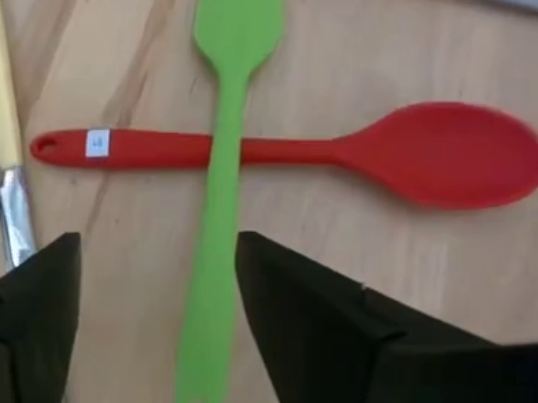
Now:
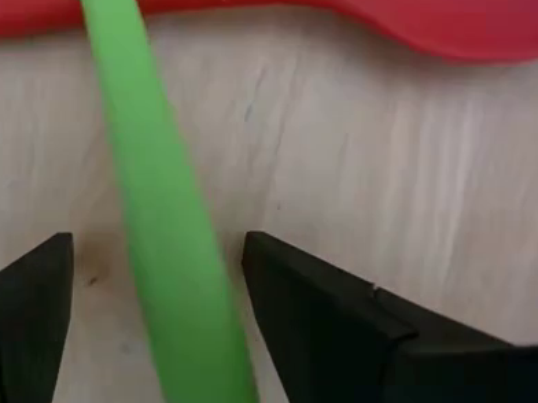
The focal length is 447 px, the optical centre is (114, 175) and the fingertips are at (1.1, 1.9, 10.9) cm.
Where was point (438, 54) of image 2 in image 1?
[419, 201]
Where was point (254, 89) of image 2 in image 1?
[308, 213]
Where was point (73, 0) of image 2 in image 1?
[206, 152]
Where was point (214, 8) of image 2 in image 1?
[285, 163]
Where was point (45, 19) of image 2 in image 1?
[187, 161]
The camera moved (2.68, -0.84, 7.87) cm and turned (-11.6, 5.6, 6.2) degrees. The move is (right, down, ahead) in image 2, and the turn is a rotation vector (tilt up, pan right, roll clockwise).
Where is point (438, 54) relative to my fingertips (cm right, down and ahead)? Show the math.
Match in image 1: (419, 201)
Lens distortion: small
Without the rotation = (419, 201) rotated by (11.6, -5.6, -6.2) degrees = (359, 82)
Parallax in x = 359 - 438 = -79 px
Pixels from centre = 359 - 114 = 245 px
Depth = (focal length * move right - pixels from centre * move ahead) / parallax = (447 * 2.68 - 245 * 7.87) / (-79) = (1197.96 - 1928.15) / (-79) = -730.19 / (-79) = 9.2 cm
Right of the camera = (x - centre x) * depth / focal length = (438 - 114) * 9.2 / 447 = 6.7 cm
Down from the camera = (y - centre y) * depth / focal length = (54 - 175) * 9.2 / 447 = -2.5 cm
From the fingertips = (right, down, depth) - fingertips = (6.7, -2.5, 9.2) - (1.1, 1.9, 10.9) = (5.6, -4.4, -1.7) cm
Would the fingertips close on that exact spot? no
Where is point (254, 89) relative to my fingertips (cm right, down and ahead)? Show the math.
Match in image 1: (308, 213)
Lens distortion: small, but there's too little parallax to triangulate reliably
Estimated depth ~ 11.3 cm
Right of the camera = (x - centre x) * depth / focal length = (254 - 114) * 11.3 / 447 = 3.5 cm
Down from the camera = (y - centre y) * depth / focal length = (89 - 175) * 11.3 / 447 = -2.2 cm
From the fingertips = (right, down, depth) - fingertips = (3.5, -2.2, 11.3) - (1.1, 1.9, 10.9) = (2.4, -4.1, 0.4) cm
Would the fingertips close on that exact spot? no
